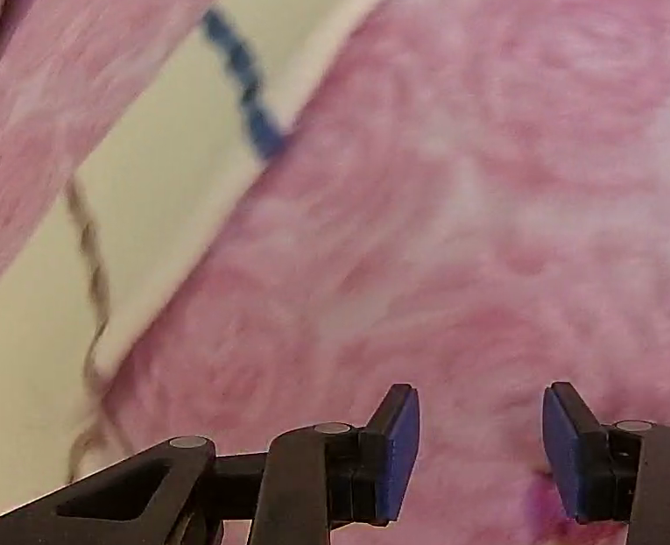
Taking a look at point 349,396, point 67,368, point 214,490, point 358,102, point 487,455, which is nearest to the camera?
point 214,490

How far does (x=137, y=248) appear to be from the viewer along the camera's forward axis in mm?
331

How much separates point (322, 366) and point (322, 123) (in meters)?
0.10

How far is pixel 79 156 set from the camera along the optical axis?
0.40m

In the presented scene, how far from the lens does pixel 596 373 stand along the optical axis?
17.3 cm

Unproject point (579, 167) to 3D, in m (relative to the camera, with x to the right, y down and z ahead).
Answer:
(0.076, -0.033, 0.192)

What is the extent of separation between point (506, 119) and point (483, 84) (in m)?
0.02

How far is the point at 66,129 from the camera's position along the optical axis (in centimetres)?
42.0

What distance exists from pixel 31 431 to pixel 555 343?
0.32 meters

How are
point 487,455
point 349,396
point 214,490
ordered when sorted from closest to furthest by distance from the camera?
1. point 214,490
2. point 487,455
3. point 349,396

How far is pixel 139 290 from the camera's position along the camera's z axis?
321 millimetres

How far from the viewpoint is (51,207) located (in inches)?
15.88

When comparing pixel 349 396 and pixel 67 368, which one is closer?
pixel 349 396

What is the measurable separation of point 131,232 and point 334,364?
0.16 metres

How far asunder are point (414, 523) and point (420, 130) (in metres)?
0.14

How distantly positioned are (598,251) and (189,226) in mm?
193

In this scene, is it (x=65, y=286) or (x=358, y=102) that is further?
(x=65, y=286)

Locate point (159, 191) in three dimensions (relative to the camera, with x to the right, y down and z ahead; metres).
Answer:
(-0.092, -0.041, 0.330)

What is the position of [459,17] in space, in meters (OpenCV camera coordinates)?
(0.046, -0.100, 0.239)

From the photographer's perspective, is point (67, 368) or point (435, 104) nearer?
point (435, 104)

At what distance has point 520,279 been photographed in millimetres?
195

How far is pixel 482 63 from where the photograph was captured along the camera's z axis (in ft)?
0.74

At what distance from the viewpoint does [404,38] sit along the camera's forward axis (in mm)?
254
